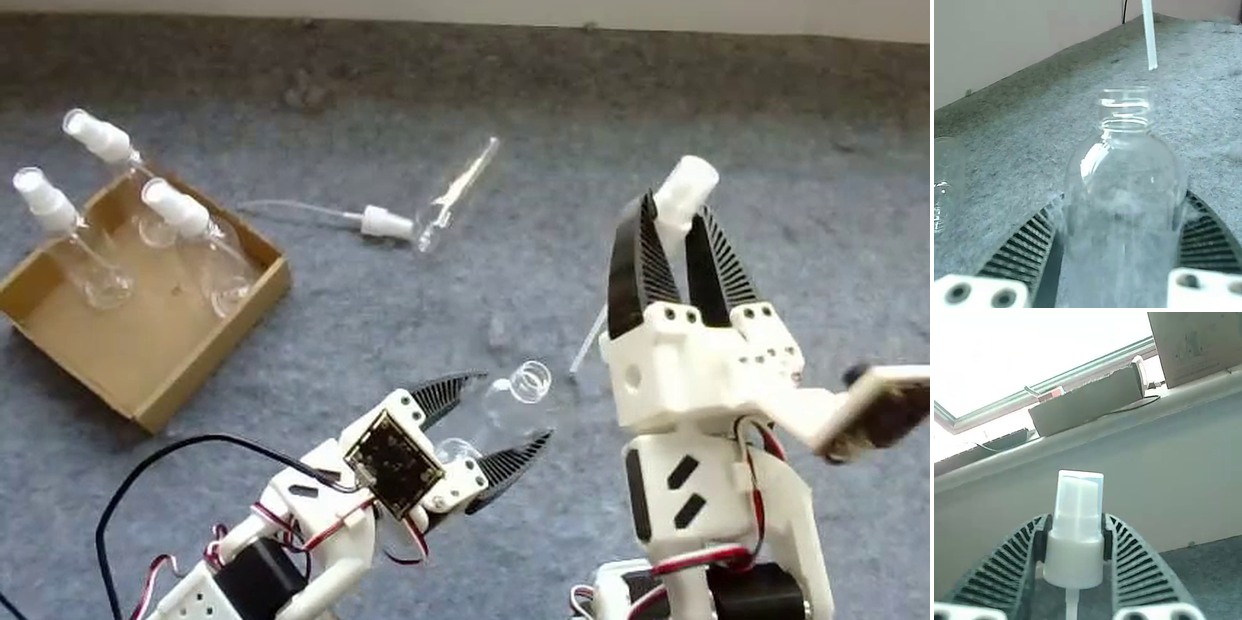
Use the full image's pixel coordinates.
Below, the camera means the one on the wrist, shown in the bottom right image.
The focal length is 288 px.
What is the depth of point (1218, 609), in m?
0.372
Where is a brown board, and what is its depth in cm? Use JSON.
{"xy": [1215, 341], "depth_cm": 40.4}
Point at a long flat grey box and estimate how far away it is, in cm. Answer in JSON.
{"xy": [1086, 399], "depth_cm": 41.7}
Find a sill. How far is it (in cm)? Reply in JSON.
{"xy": [1202, 390], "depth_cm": 39.3}
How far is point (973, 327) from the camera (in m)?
0.746
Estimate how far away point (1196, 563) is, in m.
0.461
